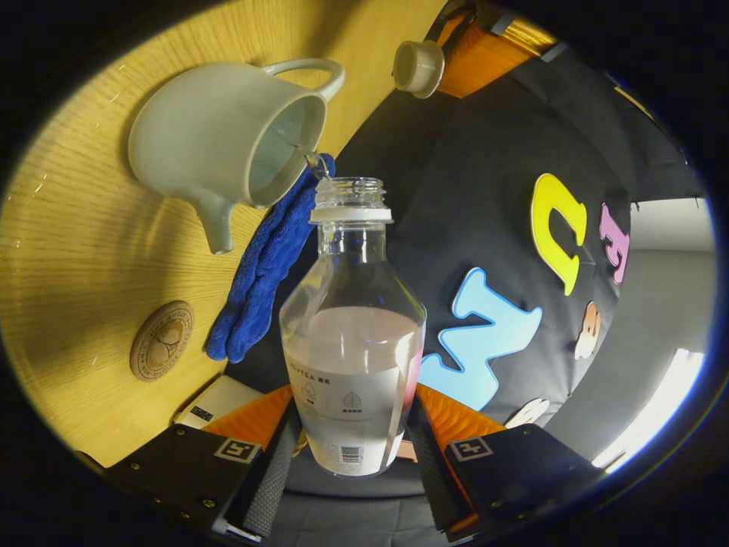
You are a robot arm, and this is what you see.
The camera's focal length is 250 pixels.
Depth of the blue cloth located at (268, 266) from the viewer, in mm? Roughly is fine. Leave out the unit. 298
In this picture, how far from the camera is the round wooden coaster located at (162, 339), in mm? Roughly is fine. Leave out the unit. 143
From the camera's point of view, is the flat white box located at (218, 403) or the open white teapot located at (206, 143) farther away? flat white box
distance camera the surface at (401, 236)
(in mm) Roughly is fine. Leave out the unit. 441
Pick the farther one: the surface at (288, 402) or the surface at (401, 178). surface at (401, 178)
